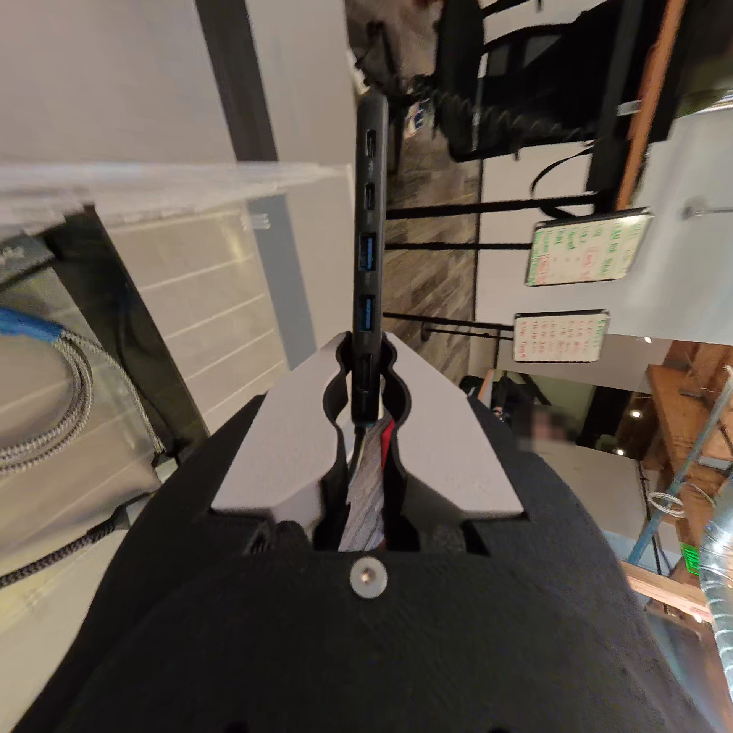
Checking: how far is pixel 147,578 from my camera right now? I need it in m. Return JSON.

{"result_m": 0.053}

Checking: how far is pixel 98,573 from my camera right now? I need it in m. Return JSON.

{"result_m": 0.203}

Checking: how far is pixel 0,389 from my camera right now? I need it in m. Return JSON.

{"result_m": 0.153}

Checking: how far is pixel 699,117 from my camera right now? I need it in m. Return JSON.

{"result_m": 2.691}

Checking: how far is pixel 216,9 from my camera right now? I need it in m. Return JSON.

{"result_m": 0.210}

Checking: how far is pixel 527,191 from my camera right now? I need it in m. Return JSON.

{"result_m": 3.516}

